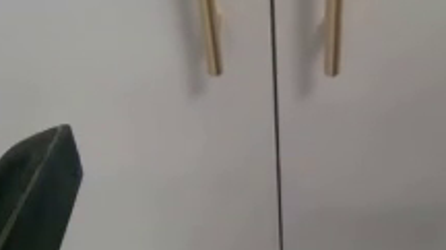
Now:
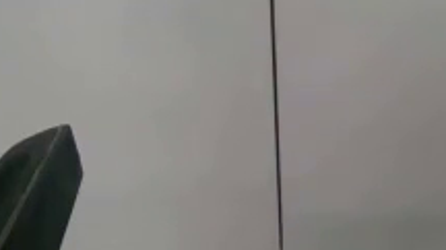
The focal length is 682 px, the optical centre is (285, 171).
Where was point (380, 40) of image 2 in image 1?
[368, 173]
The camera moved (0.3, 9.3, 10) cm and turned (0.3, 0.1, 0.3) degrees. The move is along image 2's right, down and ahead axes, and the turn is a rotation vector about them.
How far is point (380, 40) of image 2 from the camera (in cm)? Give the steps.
Same point in image 1: (368, 173)
Lens distortion: small
Without the rotation = (368, 173) rotated by (-0.3, -0.1, -0.3) degrees = (367, 176)
Parallax in y = 176 - 40 = 136 px
Pixels from centre = 176 - 171 = 5 px
Depth = (focal length * move down - pixels from centre * move ahead) / parallax = (682 * 9.3 - 5 * 10) / 136 = (6342.6 - 50) / 136 = 6292.6 / 136 = 46.3 cm
